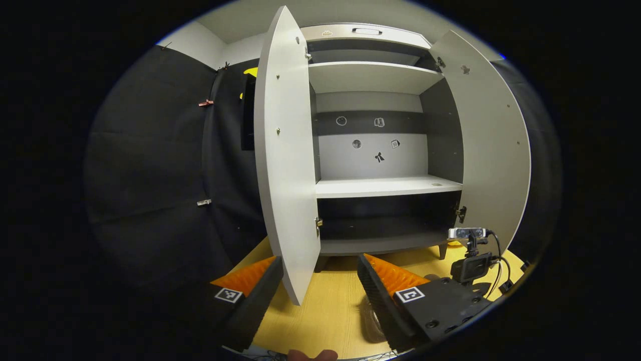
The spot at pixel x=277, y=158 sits 7.6 in from the camera.
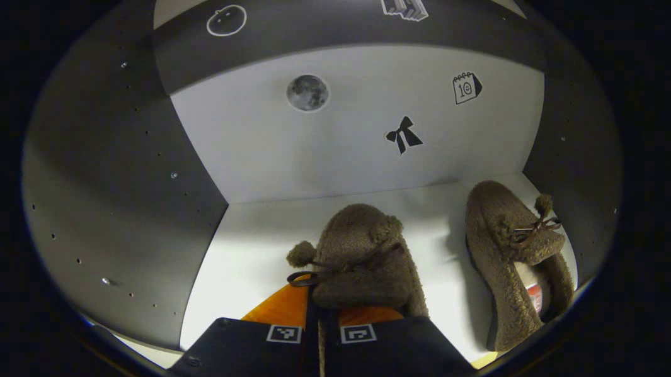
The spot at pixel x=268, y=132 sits 7.5 in from the camera.
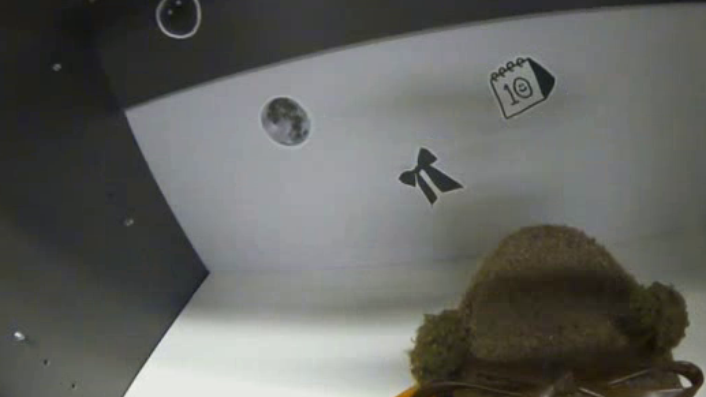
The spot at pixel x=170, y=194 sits 16.1 in from the camera.
